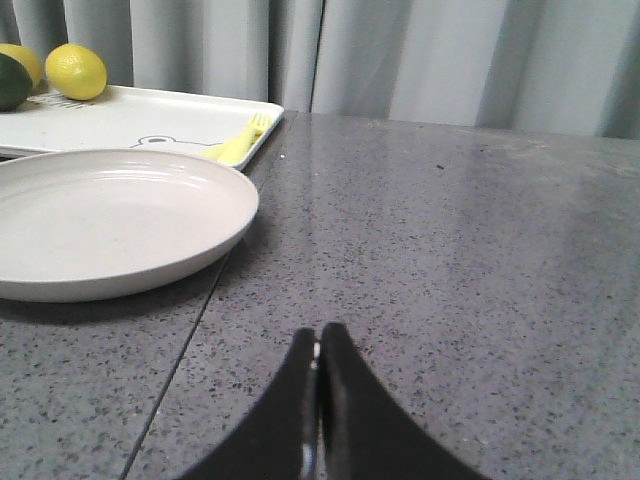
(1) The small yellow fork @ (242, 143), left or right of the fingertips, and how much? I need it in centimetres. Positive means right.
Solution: -8.0
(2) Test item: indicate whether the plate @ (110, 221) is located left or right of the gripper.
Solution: left
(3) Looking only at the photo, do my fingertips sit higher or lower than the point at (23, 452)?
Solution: higher
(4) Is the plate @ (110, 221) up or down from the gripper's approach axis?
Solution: down
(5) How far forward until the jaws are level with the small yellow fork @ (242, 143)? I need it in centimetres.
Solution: 39.1
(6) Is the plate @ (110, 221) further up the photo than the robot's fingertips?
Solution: yes
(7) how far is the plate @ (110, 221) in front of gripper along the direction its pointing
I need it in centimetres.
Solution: 22.1
